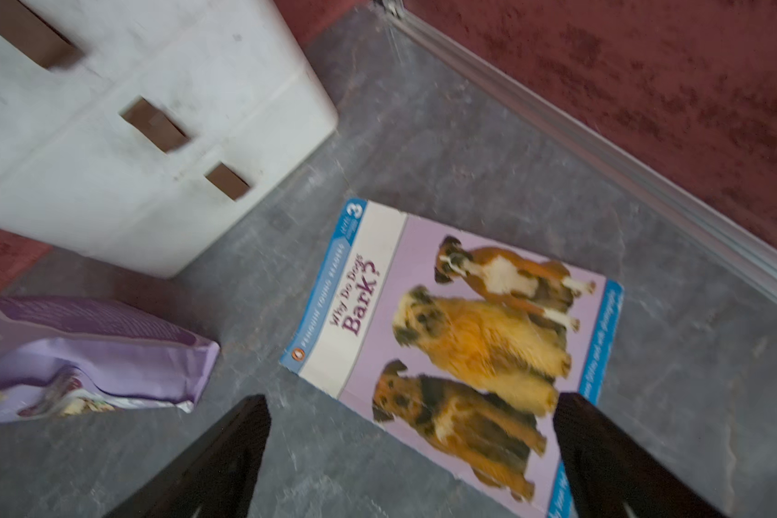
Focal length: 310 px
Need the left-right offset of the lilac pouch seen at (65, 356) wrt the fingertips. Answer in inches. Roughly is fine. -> Left 8 in
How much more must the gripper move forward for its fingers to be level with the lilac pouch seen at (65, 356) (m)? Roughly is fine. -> 0.08 m
